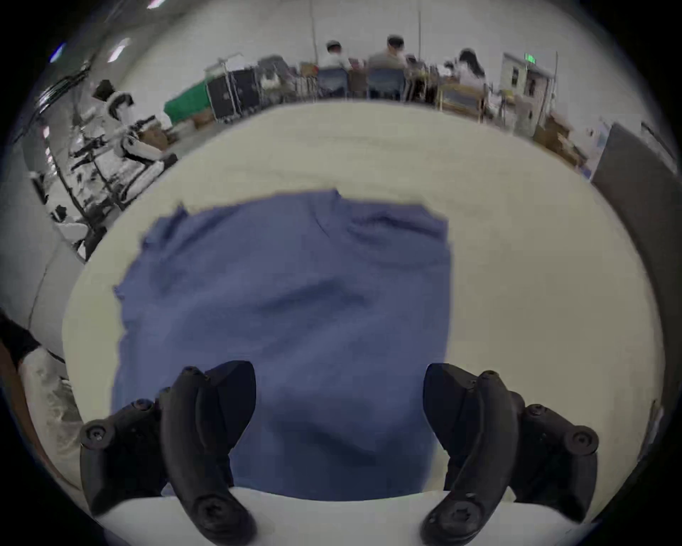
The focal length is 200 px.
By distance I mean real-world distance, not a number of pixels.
pixel [219, 147] / pixel [373, 389] distance - 26.7 inches
d(pixel [502, 199], pixel [337, 305]) - 11.5 inches
pixel [454, 306] ↔ pixel [363, 449] distance - 4.8 inches
